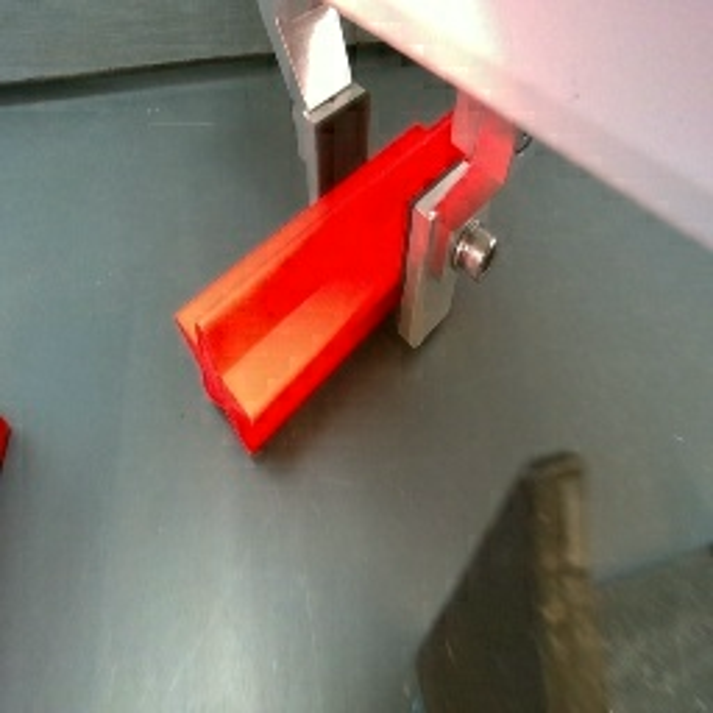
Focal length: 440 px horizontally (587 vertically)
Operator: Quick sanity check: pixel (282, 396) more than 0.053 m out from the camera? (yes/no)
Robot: yes
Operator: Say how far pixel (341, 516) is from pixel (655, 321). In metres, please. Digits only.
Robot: 0.122
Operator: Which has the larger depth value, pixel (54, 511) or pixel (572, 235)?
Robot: pixel (572, 235)
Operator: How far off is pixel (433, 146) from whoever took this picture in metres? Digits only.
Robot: 0.145
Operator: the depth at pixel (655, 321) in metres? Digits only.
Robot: 0.151
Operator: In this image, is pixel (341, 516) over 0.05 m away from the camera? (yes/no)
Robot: yes
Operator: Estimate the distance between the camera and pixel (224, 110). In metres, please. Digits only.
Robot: 0.206
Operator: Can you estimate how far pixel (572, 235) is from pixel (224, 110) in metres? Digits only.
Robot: 0.160
